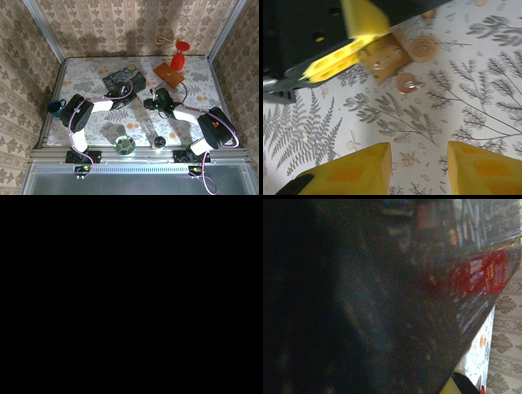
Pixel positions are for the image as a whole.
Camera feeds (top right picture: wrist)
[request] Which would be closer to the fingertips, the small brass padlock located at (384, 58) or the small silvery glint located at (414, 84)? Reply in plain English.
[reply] My pick is the small brass padlock.
